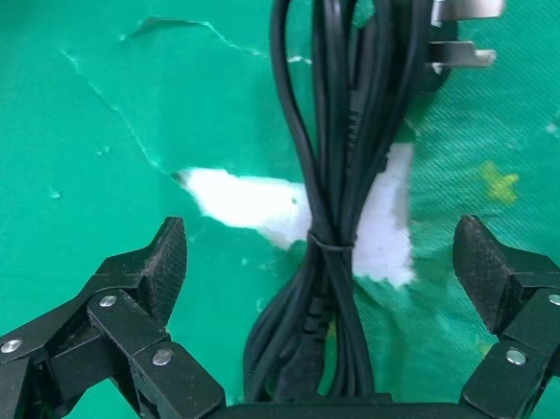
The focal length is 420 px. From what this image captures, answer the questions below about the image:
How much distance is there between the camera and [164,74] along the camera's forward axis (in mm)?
186

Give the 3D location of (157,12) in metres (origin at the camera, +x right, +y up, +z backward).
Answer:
(-0.052, 0.084, -0.179)

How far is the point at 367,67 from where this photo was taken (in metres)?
0.13

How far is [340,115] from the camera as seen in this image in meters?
0.13

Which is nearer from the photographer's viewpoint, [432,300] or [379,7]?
[379,7]

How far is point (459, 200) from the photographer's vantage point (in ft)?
0.52

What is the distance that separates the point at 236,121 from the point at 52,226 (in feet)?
0.40

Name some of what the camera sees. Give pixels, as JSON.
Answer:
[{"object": "power cord", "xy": [338, 164]}]

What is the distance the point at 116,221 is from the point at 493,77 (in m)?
0.18

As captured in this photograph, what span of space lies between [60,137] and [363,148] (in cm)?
15.8

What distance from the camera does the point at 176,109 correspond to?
7.41 inches

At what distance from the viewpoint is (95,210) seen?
0.699ft

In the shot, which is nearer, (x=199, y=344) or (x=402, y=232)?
(x=402, y=232)

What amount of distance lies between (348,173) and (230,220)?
7.1cm

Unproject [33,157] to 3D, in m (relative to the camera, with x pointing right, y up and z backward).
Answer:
(-0.127, 0.027, -0.219)

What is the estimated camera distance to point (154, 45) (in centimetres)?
18.4

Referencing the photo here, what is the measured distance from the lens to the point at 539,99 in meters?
0.14
